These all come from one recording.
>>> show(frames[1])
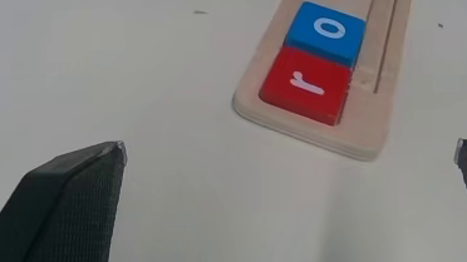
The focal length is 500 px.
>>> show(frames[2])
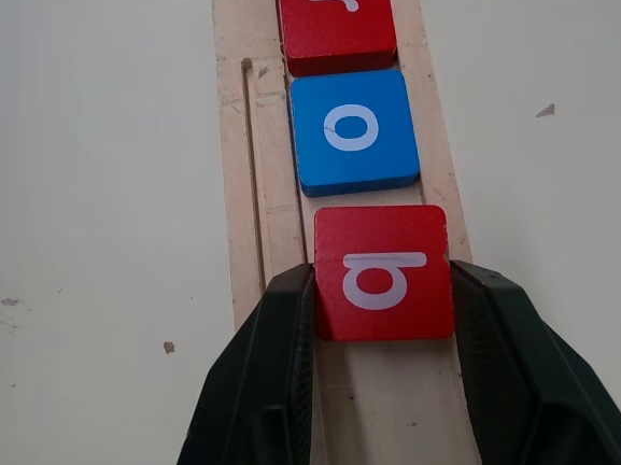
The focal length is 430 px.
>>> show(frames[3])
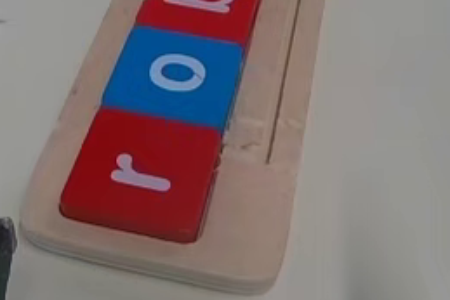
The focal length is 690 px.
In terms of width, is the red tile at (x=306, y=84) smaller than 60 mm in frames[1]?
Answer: yes
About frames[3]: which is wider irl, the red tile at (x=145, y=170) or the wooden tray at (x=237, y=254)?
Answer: the wooden tray
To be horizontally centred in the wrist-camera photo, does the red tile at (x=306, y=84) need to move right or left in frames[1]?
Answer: left
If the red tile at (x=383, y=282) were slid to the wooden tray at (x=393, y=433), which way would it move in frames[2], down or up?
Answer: down
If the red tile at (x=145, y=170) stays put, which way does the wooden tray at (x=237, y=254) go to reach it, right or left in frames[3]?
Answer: left
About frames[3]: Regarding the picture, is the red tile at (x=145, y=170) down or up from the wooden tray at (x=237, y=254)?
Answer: up
